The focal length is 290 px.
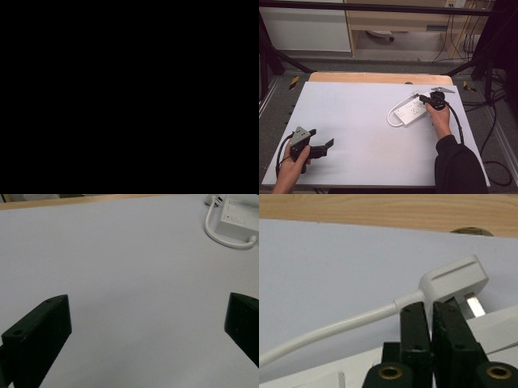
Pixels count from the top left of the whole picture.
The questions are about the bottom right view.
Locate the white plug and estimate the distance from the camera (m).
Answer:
[454,282], 0.153 m

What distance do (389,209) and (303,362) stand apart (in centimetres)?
21.3

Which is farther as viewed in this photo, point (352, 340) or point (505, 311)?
point (352, 340)

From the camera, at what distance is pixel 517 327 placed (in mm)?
130

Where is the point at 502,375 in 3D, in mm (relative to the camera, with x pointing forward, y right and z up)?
(67, 28, -20)

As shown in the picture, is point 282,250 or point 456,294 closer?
point 456,294

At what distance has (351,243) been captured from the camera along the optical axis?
0.867 ft

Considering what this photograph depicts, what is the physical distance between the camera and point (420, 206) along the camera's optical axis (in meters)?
0.323

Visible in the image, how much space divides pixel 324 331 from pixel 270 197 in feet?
1.169

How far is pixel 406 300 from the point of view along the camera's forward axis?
162 millimetres

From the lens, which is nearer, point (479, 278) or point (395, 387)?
point (395, 387)

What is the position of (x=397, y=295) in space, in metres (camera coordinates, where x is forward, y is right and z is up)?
(0.203, 0.007, -0.003)

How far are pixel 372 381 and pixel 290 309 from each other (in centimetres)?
17.2

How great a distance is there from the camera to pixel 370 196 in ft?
1.216

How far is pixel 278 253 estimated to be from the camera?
28.4 cm

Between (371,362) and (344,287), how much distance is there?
0.313ft

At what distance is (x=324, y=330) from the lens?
0.533ft

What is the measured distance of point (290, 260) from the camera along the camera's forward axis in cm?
26.9
